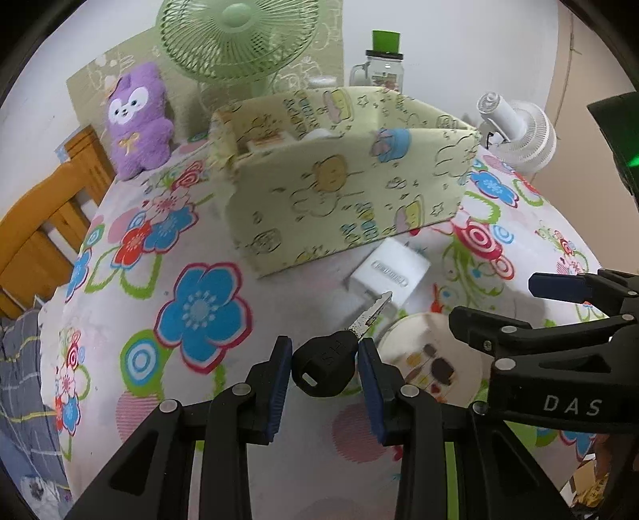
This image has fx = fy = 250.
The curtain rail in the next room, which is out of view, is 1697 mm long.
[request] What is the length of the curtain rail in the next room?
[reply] The curtain rail is 1697 mm long.
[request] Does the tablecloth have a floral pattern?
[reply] Yes, it does.
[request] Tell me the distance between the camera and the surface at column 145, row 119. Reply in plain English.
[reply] The distance between the camera and the surface at column 145, row 119 comes out to 26.5 centimeters.
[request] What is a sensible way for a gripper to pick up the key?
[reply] Grip its black plastic head gently.
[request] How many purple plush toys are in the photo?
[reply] Just one.
